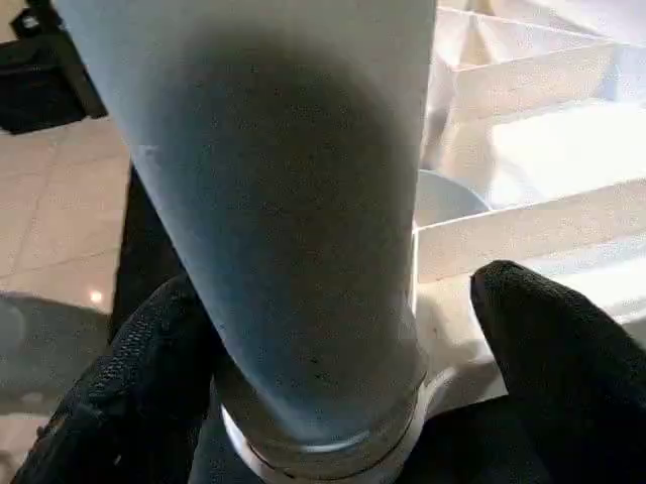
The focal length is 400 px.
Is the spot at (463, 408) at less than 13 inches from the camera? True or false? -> True.
